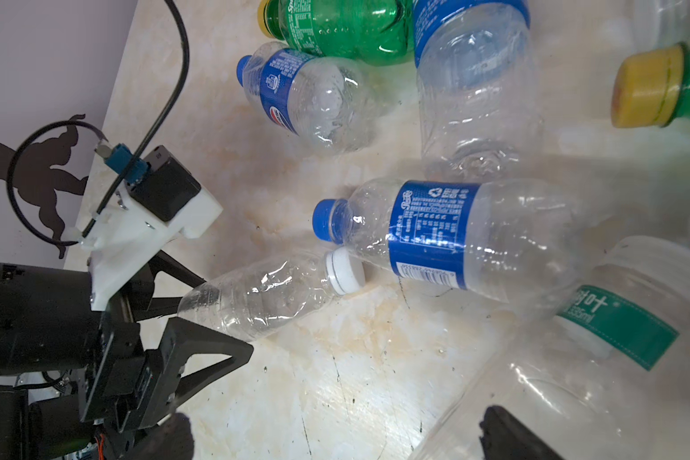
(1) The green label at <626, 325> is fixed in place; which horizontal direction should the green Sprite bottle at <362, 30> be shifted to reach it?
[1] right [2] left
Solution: [1]
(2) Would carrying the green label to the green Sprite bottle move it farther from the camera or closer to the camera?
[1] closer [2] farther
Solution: [2]
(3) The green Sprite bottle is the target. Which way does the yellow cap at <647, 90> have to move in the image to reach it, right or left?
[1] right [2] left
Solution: [2]
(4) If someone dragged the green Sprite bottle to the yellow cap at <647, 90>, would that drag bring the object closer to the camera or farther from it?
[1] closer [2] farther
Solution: [1]
